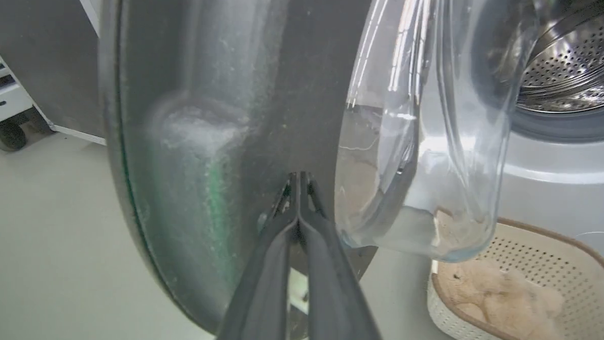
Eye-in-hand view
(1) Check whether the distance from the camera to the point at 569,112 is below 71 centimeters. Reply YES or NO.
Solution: YES
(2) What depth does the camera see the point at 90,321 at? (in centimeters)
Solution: 61.4 centimeters
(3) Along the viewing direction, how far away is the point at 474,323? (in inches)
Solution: 14.6 inches
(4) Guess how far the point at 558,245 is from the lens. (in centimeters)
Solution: 45.9 centimeters
